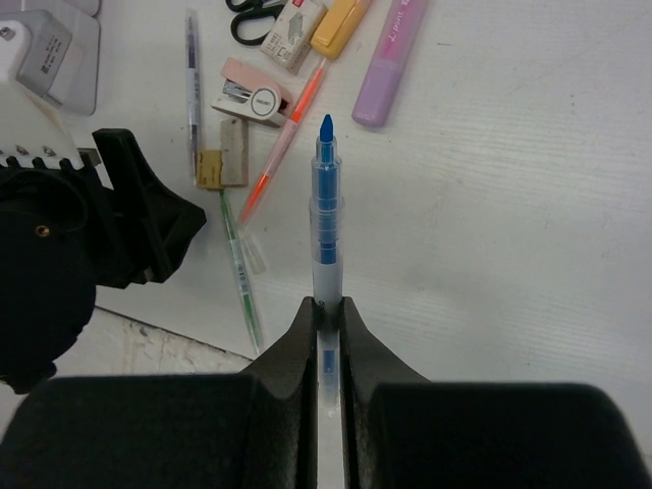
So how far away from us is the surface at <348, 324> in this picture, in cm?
11.4 cm

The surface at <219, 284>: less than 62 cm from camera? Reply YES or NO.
YES

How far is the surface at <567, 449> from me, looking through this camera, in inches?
1.2 in

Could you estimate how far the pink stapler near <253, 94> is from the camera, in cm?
30.4 cm

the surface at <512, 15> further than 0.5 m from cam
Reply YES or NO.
NO

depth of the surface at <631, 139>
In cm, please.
25.0 cm

